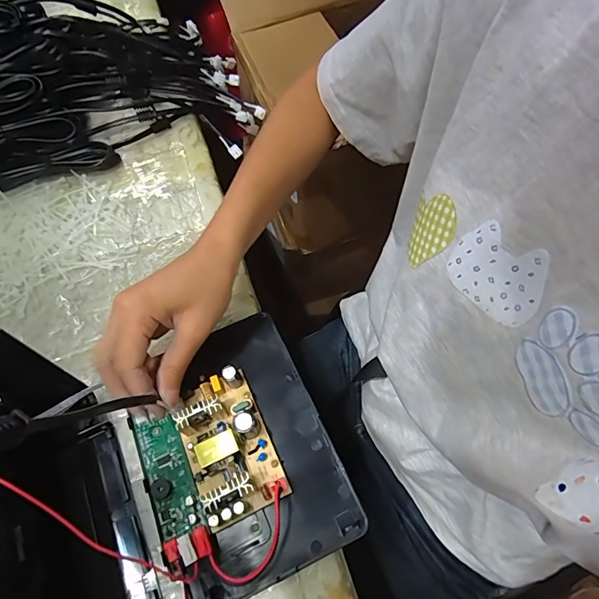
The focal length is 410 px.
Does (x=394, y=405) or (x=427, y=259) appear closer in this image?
(x=427, y=259)

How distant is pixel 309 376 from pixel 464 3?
1.349 ft

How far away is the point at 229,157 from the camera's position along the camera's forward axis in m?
0.502

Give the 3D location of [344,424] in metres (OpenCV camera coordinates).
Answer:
(0.051, 0.143, 0.475)

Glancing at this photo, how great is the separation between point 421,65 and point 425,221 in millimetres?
110

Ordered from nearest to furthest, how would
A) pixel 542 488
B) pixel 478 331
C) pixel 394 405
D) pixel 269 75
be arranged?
pixel 542 488
pixel 478 331
pixel 394 405
pixel 269 75

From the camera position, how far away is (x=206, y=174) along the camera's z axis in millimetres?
469

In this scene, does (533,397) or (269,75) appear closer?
(533,397)

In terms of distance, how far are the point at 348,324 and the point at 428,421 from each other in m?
0.201

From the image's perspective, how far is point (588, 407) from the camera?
201mm

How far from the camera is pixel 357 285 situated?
0.986 meters

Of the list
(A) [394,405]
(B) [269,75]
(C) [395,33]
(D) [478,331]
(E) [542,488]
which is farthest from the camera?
(B) [269,75]

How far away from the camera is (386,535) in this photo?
451mm

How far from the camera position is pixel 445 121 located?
299mm

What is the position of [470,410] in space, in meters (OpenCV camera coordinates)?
(0.121, 0.078, 0.293)

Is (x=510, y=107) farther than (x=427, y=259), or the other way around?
(x=427, y=259)

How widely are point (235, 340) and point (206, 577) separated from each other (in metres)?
0.170

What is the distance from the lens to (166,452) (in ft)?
1.010

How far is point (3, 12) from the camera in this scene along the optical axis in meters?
0.427

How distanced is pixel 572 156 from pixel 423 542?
0.403 m

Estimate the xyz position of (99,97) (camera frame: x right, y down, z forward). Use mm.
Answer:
(-242, -244, 503)

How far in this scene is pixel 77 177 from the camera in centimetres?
46.0
